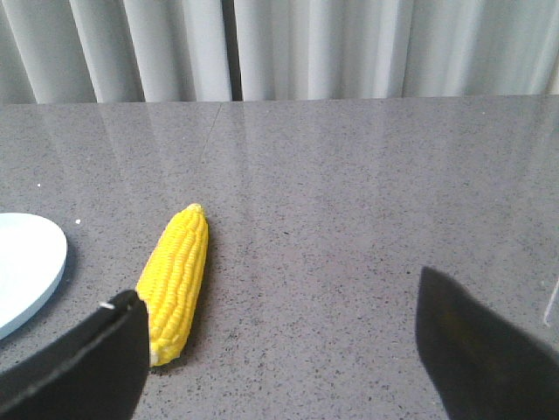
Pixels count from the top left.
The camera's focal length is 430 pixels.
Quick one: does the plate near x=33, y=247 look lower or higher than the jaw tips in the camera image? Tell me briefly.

The plate near x=33, y=247 is higher in the camera image.

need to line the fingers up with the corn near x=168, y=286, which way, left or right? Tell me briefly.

Left, no doubt.

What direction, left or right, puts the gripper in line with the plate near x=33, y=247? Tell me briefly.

From what I can see, left.

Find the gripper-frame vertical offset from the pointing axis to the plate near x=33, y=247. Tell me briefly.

Go 12.6 centimeters down.

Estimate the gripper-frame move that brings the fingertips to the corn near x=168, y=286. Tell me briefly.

Move 8.8 centimeters left, 10.7 centimeters down and 18.7 centimeters forward.

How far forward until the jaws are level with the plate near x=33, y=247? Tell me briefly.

Around 29.1 centimeters forward.

